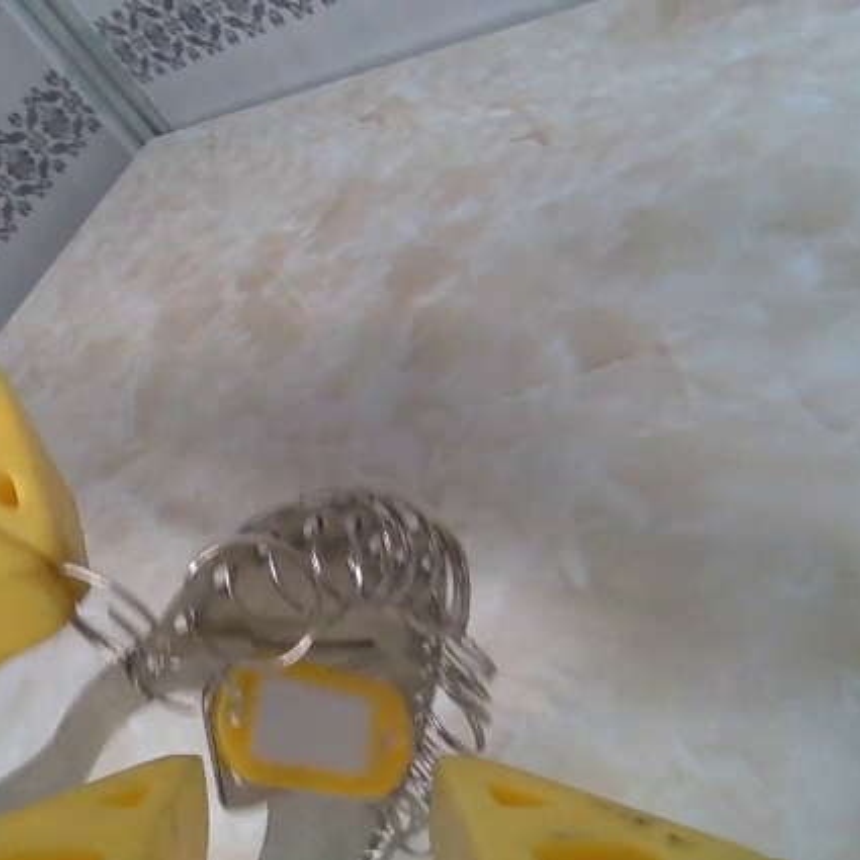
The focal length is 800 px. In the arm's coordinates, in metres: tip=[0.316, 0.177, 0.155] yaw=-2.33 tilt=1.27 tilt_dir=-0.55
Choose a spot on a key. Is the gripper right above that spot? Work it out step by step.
Key: pixel (312, 731)
Going straight down, the gripper lands: below the image
Gap right in the image ≈ -0.018 m
Gap up in the image ≈ 0.023 m
Image right, in the arm's axes = (cos(yaw), sin(yaw)) = (cos(-2.33), sin(-2.33)) = (-0.688, -0.725)
Image up, in the arm's axes = (-sin(yaw), cos(yaw)) = (0.725, -0.688)
Move = gap right × image right + gap up × image up = -0.018 × (-0.688, -0.725) + 0.023 × (0.725, -0.688) = (0.029, -0.003) m
Target = tip + move = (0.316, 0.177) + (0.029, -0.003) = (0.345, 0.174) m
Length of the move = √(0.029² + (-0.003)²) = 0.029 m
Lined up (within 0.02 m)? 0.029 ≥ 0.02, so no
